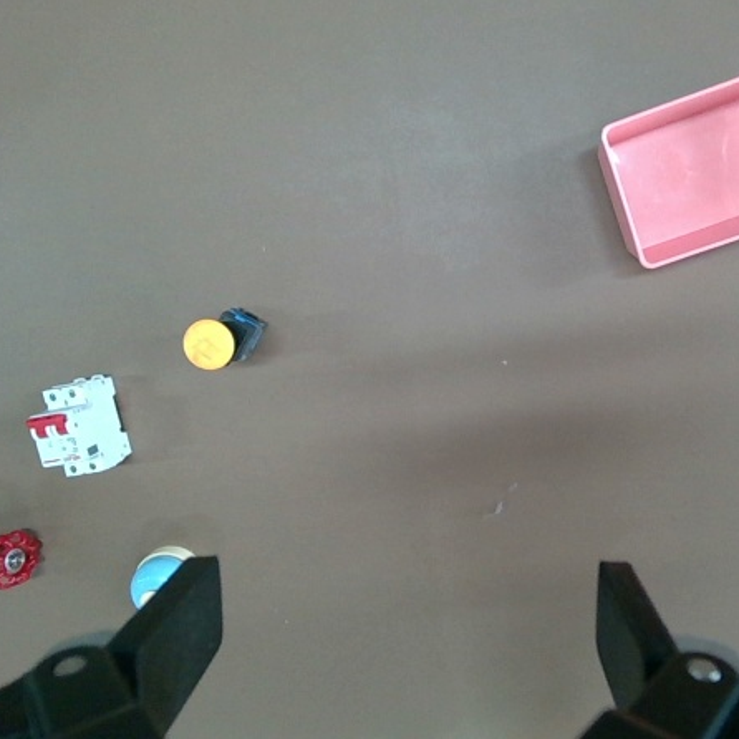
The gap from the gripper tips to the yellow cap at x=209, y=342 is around 373 mm.
